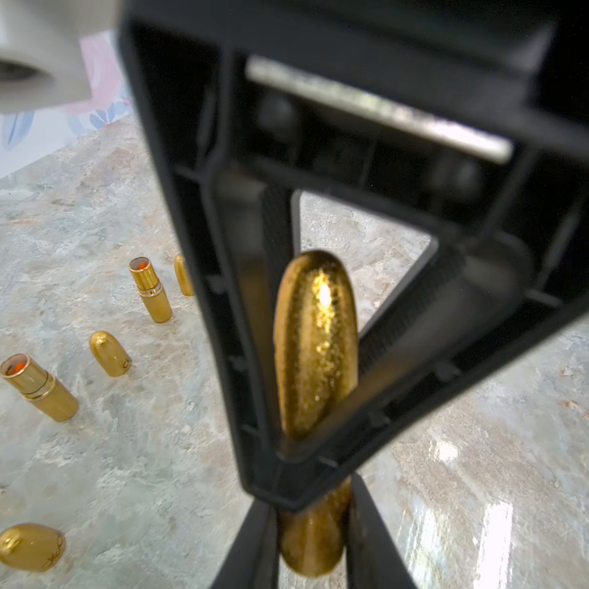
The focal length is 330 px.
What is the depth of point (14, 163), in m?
0.45
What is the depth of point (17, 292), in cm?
31.4
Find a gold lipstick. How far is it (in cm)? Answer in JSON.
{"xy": [151, 291], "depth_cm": 27.3}
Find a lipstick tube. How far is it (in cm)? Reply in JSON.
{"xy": [40, 387], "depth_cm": 21.4}
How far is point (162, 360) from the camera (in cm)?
27.6
